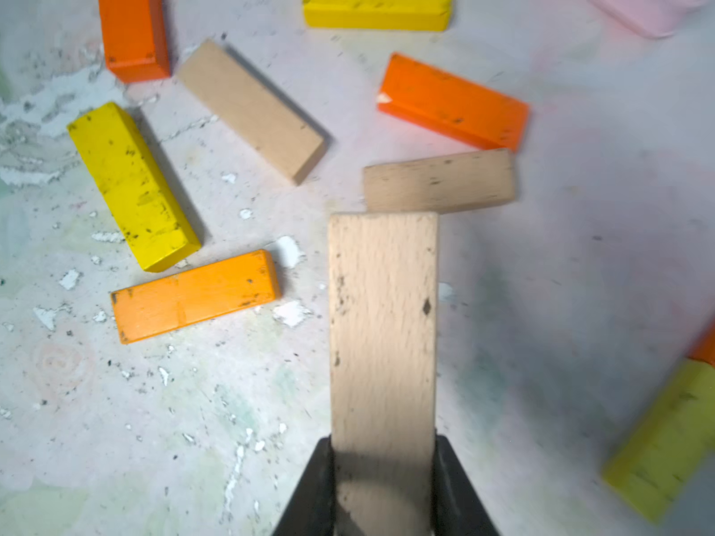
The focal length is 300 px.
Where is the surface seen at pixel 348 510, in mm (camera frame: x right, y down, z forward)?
(-2, 60, 79)

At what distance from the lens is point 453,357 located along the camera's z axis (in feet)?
0.59

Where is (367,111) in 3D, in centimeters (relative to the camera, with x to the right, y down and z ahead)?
(0.7, -9.3, 19.7)

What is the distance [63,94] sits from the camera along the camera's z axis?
20.1cm

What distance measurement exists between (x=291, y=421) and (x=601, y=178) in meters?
0.24

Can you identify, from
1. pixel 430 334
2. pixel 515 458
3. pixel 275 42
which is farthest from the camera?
pixel 275 42

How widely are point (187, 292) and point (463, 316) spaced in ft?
0.52

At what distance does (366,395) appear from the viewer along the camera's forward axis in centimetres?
7.8

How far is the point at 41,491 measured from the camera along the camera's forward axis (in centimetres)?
18.0

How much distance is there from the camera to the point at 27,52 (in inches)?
8.04

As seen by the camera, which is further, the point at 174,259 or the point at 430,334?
the point at 174,259

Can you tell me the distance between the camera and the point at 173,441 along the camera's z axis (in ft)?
0.59

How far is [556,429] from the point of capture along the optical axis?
0.575ft

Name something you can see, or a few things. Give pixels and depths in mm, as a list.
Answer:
- tan block [381,324]: 77 mm

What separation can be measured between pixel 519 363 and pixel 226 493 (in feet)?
0.62

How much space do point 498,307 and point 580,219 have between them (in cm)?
7.6

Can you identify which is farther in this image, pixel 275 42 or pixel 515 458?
pixel 275 42

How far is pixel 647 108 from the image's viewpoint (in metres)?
0.19
